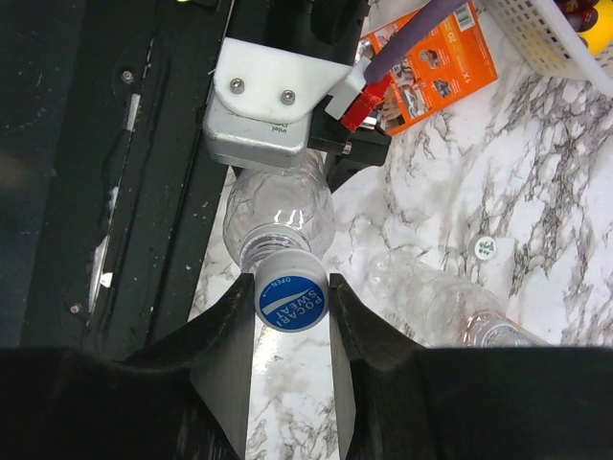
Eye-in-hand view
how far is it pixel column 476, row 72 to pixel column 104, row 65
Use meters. 0.376m
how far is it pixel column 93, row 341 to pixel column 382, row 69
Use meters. 0.412m
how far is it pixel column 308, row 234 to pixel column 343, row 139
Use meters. 0.049m
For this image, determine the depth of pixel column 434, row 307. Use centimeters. 29.4cm
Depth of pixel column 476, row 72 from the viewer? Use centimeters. 39.6cm
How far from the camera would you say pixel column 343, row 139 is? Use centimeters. 15.2cm
